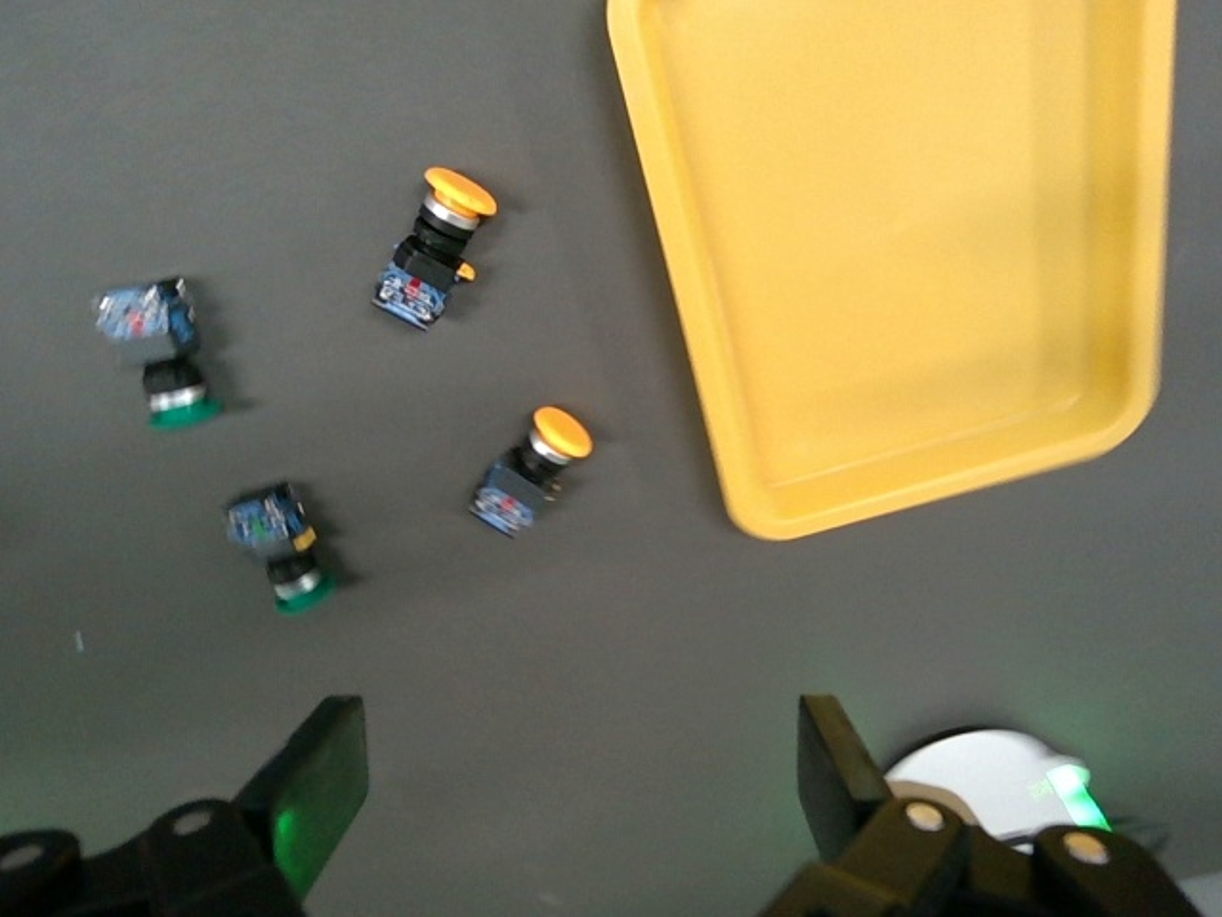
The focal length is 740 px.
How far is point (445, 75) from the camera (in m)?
0.366
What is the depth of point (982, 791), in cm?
54.4
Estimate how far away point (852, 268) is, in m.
0.418
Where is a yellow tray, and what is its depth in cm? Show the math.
Pixel: (919, 247)
Endpoints: (669, 270), (1163, 270)
Size in the image = 1163 - 669 = 494 px
Actual size ≈ 27.4 cm
Depth = focal length × actual size / size in the image = 740 × 27.4 / 494 = 41.0 cm
